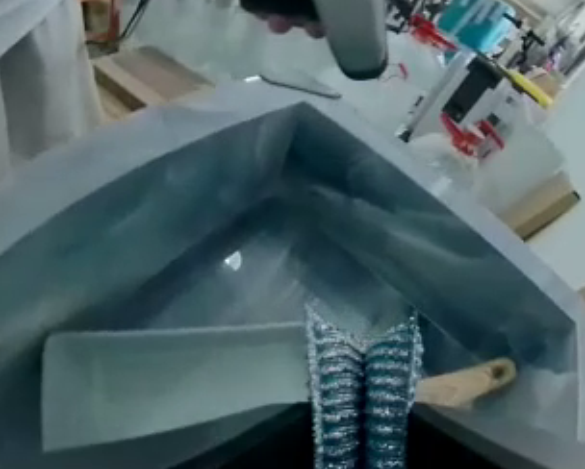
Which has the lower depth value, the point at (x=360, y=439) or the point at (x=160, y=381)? The point at (x=360, y=439).
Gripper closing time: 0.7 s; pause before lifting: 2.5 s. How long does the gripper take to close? The gripper takes 0.7 s to close.
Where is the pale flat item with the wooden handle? In the grey container
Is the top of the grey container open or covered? The top of the grey container is open.
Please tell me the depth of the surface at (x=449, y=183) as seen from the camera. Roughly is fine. 0.25 m.
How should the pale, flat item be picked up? Grip it firmly by its wooden handle and lift it clear of the container's sides.
